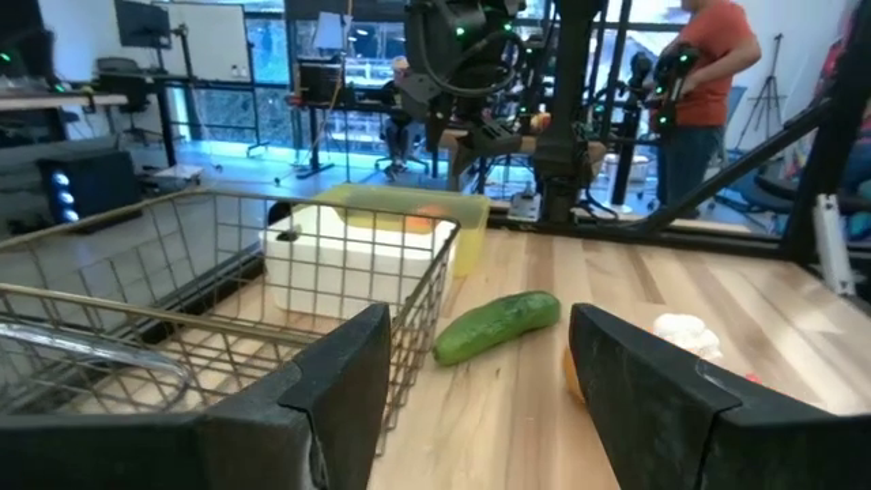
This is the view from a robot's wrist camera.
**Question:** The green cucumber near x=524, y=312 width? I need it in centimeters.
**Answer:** 4.0 centimeters

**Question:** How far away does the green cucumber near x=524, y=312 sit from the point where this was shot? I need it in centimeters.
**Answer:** 43.0 centimeters

